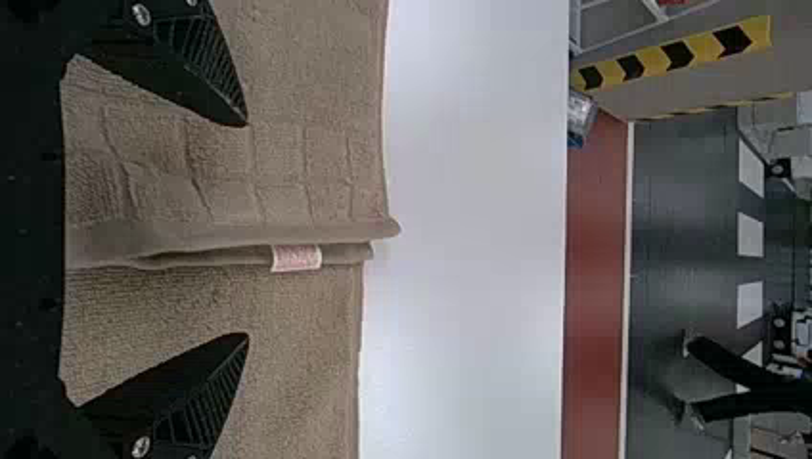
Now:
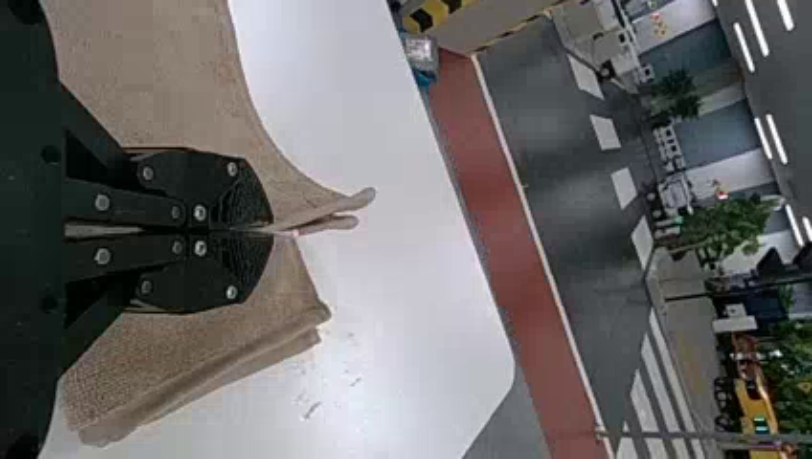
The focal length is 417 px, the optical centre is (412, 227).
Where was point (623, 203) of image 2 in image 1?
[741, 322]
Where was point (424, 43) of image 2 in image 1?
[583, 104]
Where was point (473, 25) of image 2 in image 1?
[643, 98]
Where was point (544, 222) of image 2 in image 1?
[641, 320]
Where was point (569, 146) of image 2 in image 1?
[702, 239]
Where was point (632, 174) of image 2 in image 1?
[765, 292]
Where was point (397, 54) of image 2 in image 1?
[557, 232]
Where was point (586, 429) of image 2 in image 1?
out of view
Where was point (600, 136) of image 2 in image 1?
[741, 239]
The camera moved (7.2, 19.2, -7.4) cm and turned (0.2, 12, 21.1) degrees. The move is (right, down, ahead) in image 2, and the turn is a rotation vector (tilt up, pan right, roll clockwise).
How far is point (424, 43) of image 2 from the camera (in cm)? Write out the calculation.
Match in image 1: (583, 104)
Lens distortion: small
Without the rotation = (583, 104) rotated by (-0.2, -12, -21.1) degrees = (438, 76)
Parallax in y = 76 − 43 = 33 px
Pixels from centre = 76 − 227 = -151 px
Depth = (focal length × move down − pixels from centre × move ahead) ÷ parallax = (417 × 19.2 − (-151) × (-7.4)) ÷ 33 = (8006.4 − 1117.4) ÷ 33 = 6889 ÷ 33 = 208.8 cm
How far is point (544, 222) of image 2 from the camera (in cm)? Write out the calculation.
Match in image 1: (641, 320)
Lens distortion: small
Without the rotation = (641, 320) rotated by (-0.2, -12, -21.1) degrees = (555, 247)
Parallax in y = 247 − 222 = 25 px
Pixels from centre = 247 − 227 = 20 px
Depth = (focal length × move down − pixels from centre × move ahead) ÷ parallax = (417 × 19.2 − 20 × (-7.4)) ÷ 25 = (8006.4 − (-148)) ÷ 25 = 8154.4 ÷ 25 = 326.2 cm
